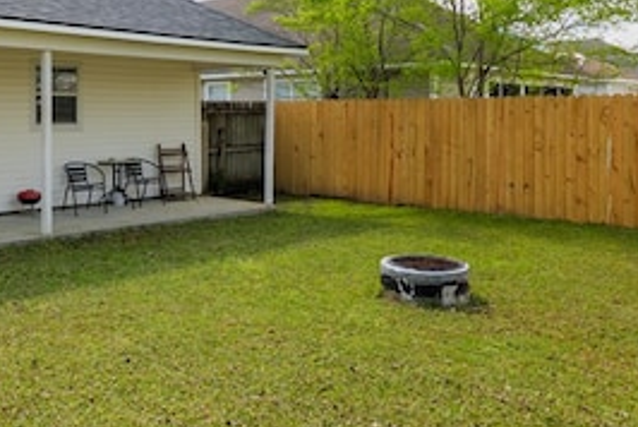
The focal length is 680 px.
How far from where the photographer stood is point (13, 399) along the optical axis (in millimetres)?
3501

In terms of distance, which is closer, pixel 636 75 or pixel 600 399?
pixel 600 399

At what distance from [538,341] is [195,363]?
2341mm

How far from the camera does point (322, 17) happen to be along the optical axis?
13.3 meters

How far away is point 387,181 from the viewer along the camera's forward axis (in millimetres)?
12069

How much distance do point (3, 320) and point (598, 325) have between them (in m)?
4.29

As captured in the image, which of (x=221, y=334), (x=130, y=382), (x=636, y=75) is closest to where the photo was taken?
(x=130, y=382)

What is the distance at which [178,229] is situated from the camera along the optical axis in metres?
8.83

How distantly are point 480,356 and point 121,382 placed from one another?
7.40 ft

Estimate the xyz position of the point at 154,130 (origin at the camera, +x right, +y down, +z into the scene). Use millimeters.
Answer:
(-2725, -1364, 11045)

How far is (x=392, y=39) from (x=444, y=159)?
3.48 meters

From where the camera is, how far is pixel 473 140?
11168 mm

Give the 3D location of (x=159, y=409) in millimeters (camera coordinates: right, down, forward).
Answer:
(-825, 981, 3556)

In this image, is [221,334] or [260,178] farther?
[260,178]

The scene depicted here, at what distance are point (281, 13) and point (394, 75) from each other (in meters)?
2.93

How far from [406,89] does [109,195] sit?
23.7 feet

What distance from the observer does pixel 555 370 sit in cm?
463

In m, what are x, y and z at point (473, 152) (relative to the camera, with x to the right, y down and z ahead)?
(2.24, -1.00, 11.19)

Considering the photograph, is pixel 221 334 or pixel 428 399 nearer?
pixel 428 399

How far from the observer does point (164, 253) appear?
732cm

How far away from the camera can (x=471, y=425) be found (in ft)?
12.2

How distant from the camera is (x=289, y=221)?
9.79 m

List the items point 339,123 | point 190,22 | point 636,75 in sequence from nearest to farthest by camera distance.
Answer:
point 190,22 → point 339,123 → point 636,75
